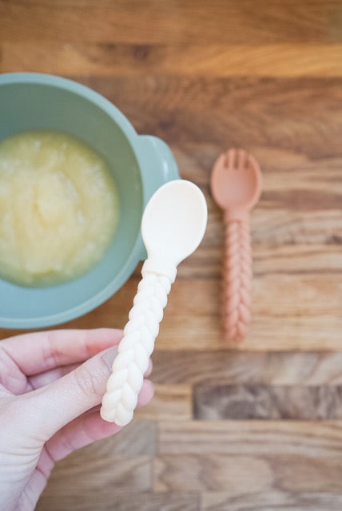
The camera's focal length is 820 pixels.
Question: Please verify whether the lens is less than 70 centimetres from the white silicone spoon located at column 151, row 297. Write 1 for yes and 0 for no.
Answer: 1

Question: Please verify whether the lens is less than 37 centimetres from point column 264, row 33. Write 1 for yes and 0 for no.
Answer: 0

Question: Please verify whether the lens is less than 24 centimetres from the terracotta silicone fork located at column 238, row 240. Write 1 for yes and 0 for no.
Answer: 0

